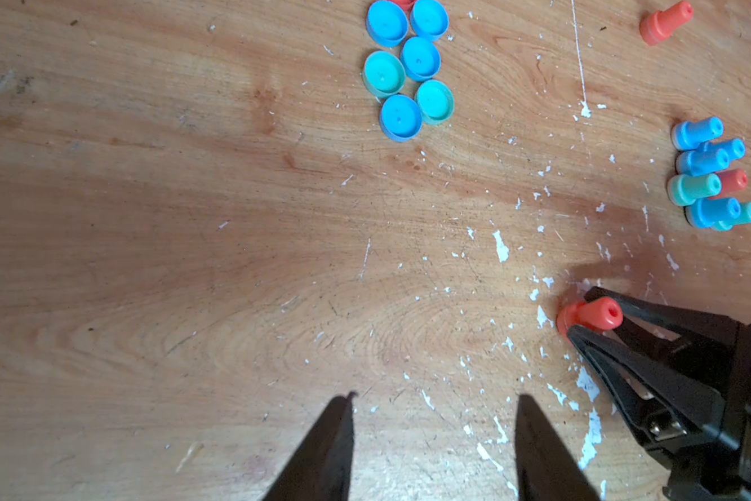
> Should I tell a person facing the camera to turn to their right from the blue cap at column 387, row 23 to find the orange cap at column 662, row 23?
a) no
b) yes
a
> If the robot grabbed at the view's centre and missed the orange cap at column 662, row 23, on which side of the orange cap at column 662, row 23 did that attempt land, right or left?
a) left
b) right
a
